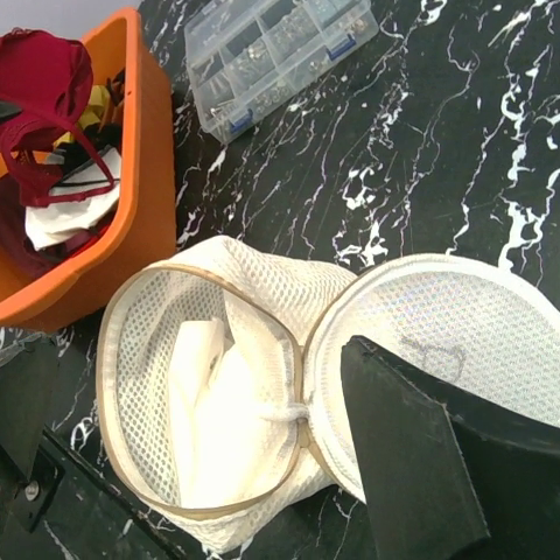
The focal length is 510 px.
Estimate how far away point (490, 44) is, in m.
0.402
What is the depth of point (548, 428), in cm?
7.7
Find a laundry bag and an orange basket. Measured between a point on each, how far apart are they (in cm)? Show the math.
Laundry bag: at (237, 440), depth ≈ 30.1 cm
Orange basket: at (30, 302), depth ≈ 47.3 cm
Offset across the image ≈ 20.3 cm
Depth offset = 47.3 - 30.1 = 17.2 cm
Straight-line distance = √(offset across the image² + depth offset²) = √(20.3² + 17.2²) = 26.6 cm
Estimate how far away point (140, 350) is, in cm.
36.0
